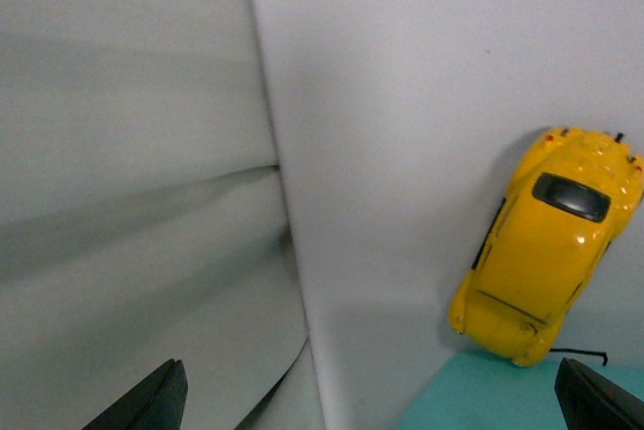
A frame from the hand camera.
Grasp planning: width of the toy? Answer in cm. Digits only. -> 4.1
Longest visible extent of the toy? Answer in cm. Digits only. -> 9.8
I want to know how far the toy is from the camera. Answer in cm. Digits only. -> 16.7
